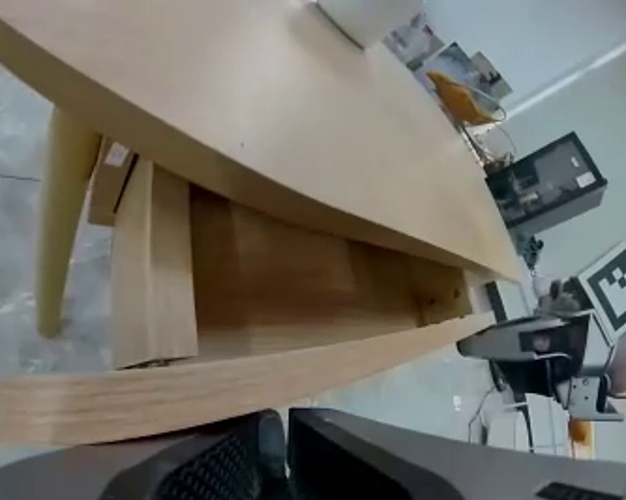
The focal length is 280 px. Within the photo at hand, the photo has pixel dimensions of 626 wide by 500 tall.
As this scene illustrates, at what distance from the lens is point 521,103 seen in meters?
2.329

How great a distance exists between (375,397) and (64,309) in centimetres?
83.6

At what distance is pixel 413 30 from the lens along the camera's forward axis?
259.4 centimetres

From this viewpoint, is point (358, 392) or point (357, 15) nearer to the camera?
point (357, 15)

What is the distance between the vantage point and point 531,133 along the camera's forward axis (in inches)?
92.45

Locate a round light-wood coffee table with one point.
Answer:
(199, 49)

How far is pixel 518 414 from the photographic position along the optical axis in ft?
4.076

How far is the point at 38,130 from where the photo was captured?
0.408 meters

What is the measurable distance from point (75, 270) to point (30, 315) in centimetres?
10.7

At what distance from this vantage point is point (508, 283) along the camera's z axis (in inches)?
87.29

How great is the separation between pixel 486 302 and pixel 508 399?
82.0cm

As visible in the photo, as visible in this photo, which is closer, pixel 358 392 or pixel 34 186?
pixel 34 186

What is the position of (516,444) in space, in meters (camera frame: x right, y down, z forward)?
(1.052, 0.958, 1.092)

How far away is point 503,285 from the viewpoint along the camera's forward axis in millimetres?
2261

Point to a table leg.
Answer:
(66,229)

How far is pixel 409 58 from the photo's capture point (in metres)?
2.917

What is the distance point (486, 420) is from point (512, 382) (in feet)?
5.309

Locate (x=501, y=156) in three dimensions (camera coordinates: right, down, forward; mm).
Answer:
(1898, -941, 2533)

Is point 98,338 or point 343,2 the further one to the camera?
point 98,338
